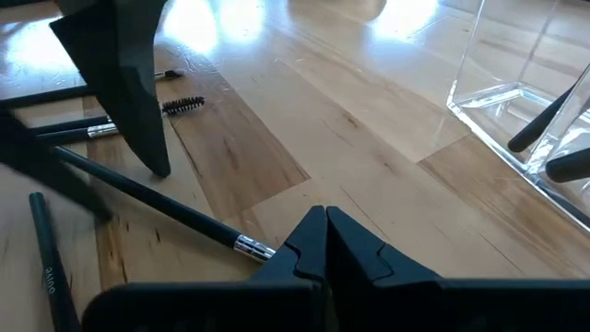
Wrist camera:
which is nearer, the surface at (x=124, y=305) or the small mascara-type wand seen at (x=182, y=105)
=> the surface at (x=124, y=305)
Tell me the distance from the viewpoint to the surface at (x=398, y=258).
=> ~6.8 cm
Depth estimate for the surface at (x=331, y=236), please.
=> ~8.7 cm
Would you say the surface at (x=157, y=116) lies more than 30 cm from where the camera is?
=> no
